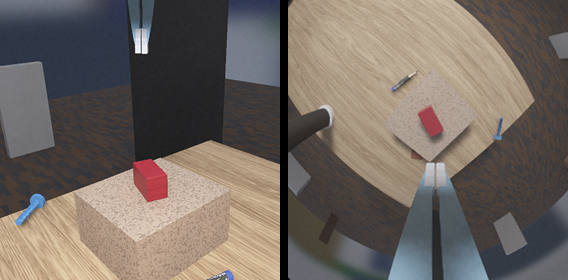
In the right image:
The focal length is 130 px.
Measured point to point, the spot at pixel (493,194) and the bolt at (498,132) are 1750 mm apart.
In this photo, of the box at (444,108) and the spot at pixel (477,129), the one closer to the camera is the box at (444,108).
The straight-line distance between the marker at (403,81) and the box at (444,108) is 152 mm.
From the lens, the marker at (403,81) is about 335 mm away.
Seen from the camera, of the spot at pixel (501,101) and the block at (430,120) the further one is the spot at pixel (501,101).
